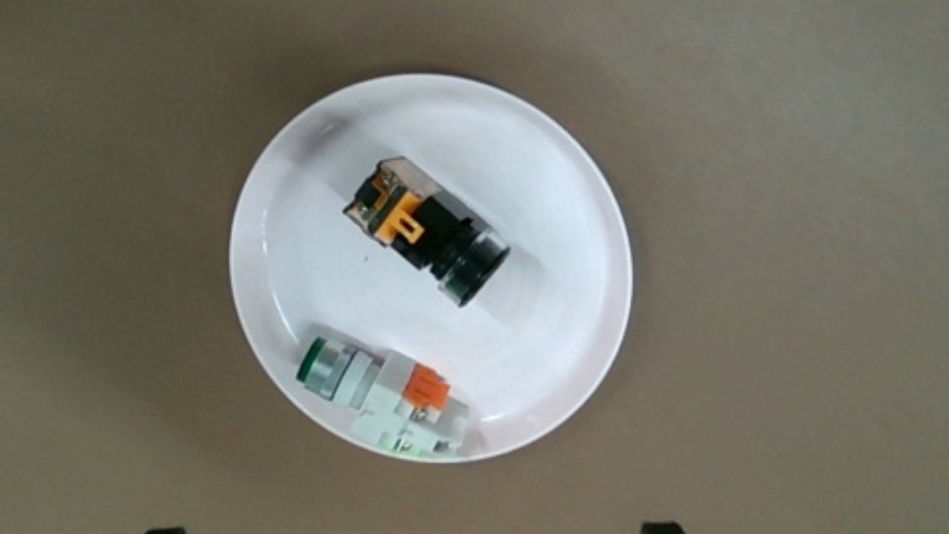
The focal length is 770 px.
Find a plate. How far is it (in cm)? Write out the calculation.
Pixel: (524, 355)
Opposite edges: (230, 269), (631, 269)
Apparent size = 631 − 230 = 401 px
Actual size ≈ 18.4 cm
Depth = focal length × actual size / apparent size = 770 × 18.4 / 401 = 35.3 cm
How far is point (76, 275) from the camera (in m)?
0.385
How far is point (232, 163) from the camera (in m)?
0.359
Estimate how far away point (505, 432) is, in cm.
36.9
